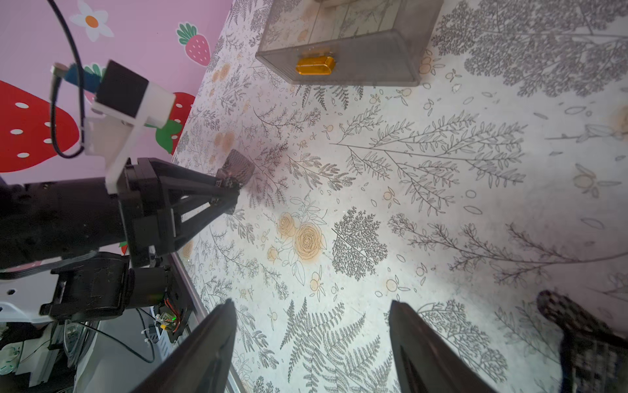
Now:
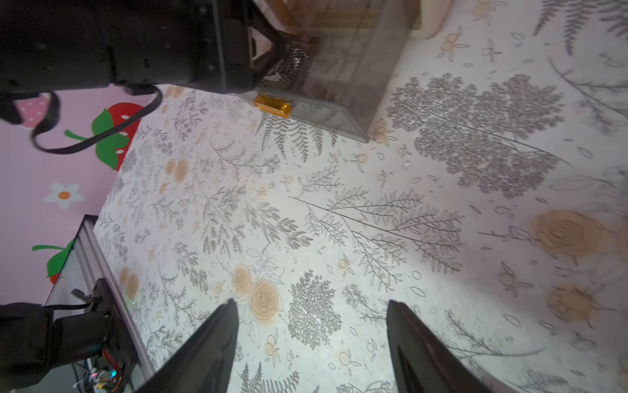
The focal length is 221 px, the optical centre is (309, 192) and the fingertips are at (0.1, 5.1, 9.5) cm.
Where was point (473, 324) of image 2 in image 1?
[541, 233]
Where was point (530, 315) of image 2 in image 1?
[616, 215]
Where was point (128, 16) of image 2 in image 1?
out of view
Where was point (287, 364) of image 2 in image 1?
[332, 297]
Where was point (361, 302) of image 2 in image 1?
[409, 229]
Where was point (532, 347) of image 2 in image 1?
[620, 249]
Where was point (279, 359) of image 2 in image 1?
[324, 293]
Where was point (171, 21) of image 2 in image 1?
out of view
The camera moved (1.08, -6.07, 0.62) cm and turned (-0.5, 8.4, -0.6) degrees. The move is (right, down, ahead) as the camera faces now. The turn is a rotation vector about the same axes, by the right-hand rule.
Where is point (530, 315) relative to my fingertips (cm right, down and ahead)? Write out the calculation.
Same point in image 1: (616, 215)
Lens distortion: small
Corrected for the turn = (616, 215) rotated by (0.5, -8.4, 0.6) degrees = (536, 212)
Parallax in y = 212 - 315 = -103 px
Pixels from centre = 212 - 192 = 20 px
Depth = (focal length · move down - pixels from centre · move ahead) / parallax = (221 · (-6.07) - 20 · 0.62) / (-103) = (-1341.47 - 12.4) / (-103) = -1353.87 / (-103) = 13.1 cm
Right of the camera ≈ 13.1 cm
Down from the camera ≈ 6.8 cm
Offset = (right, down, depth) - fingertips = (13.1, 6.8, 13.1) - (0.1, 5.1, 9.5) = (13.0, 1.7, 3.6) cm
Between the fingers? no
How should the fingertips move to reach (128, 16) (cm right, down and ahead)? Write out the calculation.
Same point in image 1: out of view, so can't triangulate
Estimated depth ≈ 12.8 cm
Right of the camera ≈ -10.6 cm
Down from the camera ≈ -9.6 cm
Offset = (right, down, depth) - fingertips = (-10.6, -9.6, 12.8) - (0.1, 5.1, 9.5) = (-10.7, -14.7, 3.3) cm
Between the fingers? no
